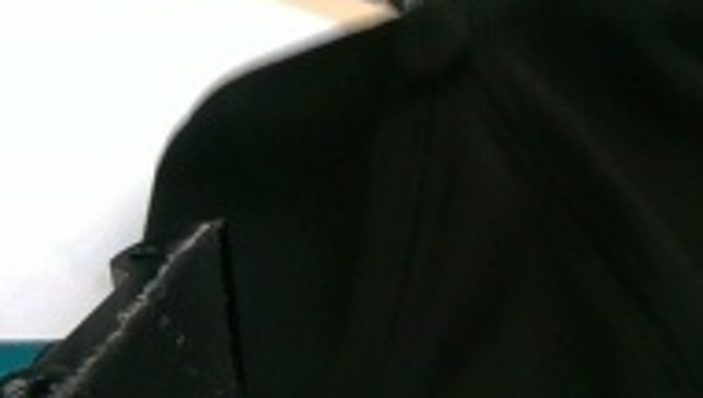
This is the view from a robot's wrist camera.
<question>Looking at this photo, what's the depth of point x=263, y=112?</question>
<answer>Point x=263, y=112 sits about 24.2 centimeters away.</answer>
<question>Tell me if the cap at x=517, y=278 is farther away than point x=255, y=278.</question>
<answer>nope</answer>
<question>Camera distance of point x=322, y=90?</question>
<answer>22.4 centimeters from the camera.</answer>
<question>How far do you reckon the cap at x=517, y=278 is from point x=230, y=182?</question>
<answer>Roughly 10.4 centimeters.</answer>
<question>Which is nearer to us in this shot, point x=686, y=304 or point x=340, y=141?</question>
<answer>I'd say point x=686, y=304.</answer>
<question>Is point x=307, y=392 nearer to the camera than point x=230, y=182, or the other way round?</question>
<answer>Should be point x=307, y=392.</answer>
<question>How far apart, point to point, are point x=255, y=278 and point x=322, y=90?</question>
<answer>Looks like 5.4 centimeters.</answer>
